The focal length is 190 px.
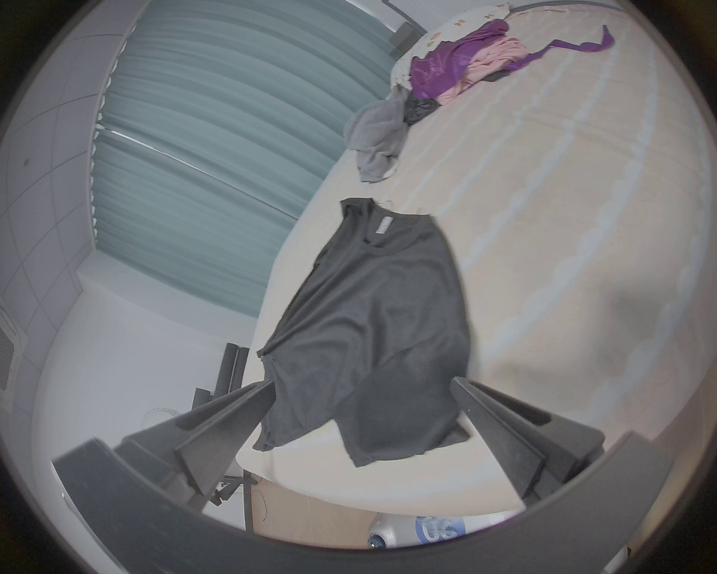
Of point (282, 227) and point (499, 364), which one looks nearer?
point (499, 364)

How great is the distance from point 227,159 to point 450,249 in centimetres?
180.1

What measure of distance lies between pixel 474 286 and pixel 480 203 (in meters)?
0.092

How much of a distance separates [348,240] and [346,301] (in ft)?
0.458

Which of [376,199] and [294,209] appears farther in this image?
[294,209]

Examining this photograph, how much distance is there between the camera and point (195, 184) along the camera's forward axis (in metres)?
1.242

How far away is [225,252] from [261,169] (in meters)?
0.970

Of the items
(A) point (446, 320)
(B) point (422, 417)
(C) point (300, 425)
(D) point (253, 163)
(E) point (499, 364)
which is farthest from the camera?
(D) point (253, 163)

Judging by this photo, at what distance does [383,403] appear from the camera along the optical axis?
170 millimetres

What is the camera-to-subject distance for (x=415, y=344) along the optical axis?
174 mm

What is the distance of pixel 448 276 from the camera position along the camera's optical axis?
17.5 cm

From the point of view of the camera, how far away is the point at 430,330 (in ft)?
0.547

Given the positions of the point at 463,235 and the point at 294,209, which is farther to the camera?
the point at 294,209

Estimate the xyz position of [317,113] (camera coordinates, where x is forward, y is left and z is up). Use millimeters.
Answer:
(1097, 292, 1262)

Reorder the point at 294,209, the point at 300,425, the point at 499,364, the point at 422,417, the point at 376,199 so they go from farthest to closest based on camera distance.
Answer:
the point at 294,209 → the point at 376,199 → the point at 300,425 → the point at 422,417 → the point at 499,364

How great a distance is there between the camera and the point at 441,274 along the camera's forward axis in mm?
182

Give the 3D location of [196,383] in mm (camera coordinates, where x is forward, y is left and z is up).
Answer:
(1627, 1807, -1076)

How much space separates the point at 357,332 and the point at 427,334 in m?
0.108

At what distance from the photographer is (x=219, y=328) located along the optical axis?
2128 millimetres

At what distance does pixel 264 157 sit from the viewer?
125.3 cm

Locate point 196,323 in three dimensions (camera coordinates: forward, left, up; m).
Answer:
(1.938, 1.990, -0.455)

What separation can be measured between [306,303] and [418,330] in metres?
0.309

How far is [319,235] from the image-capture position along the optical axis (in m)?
0.625
